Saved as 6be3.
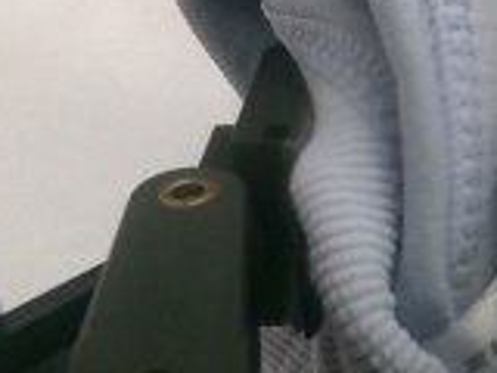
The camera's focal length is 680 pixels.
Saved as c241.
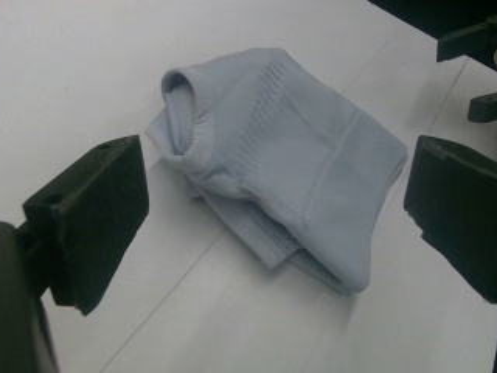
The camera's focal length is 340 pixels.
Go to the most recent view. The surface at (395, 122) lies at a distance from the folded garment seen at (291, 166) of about 16.6 centimetres.
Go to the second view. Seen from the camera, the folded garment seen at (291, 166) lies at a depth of 23.0 centimetres.
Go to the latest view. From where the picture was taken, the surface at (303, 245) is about 20.0 centimetres away.
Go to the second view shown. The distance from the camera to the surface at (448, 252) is 8.5 centimetres.
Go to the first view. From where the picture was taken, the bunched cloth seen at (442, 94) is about 8.3 centimetres away.
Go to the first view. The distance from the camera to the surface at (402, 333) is 7.8 centimetres.
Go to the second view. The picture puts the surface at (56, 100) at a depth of 27.0 centimetres.
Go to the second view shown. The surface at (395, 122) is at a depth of 33.5 centimetres.
